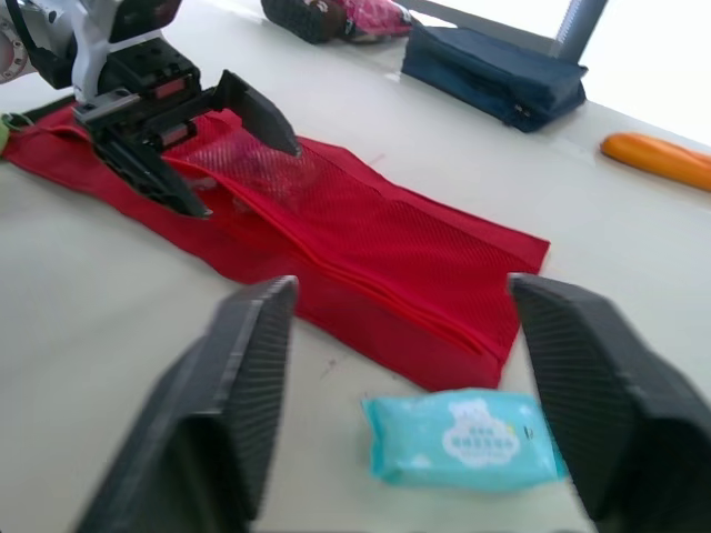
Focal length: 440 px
Question: Please tell me the depth of the point at 412,248 as seen from the camera.
A. 130 centimeters
B. 34 centimeters
C. 17 centimeters
D. 66 centimeters
Answer: B

Question: Report the depth value at the point at 400,215.
A. 22 centimeters
B. 36 centimeters
Answer: B

Question: Compare the depth of the point at 409,495 and the point at 364,355; which is closer to the camera?
A. the point at 364,355
B. the point at 409,495
Answer: B

Question: Find the depth of the point at 371,167.
A. 24 centimeters
B. 42 centimeters
Answer: B

Question: Estimate depth: the point at 384,280.
A. 30 centimeters
B. 14 centimeters
Answer: A

Question: Find the distance between the point at 179,263 and the camera.
A. 15 centimeters
B. 7 centimeters
C. 30 centimeters
Answer: C

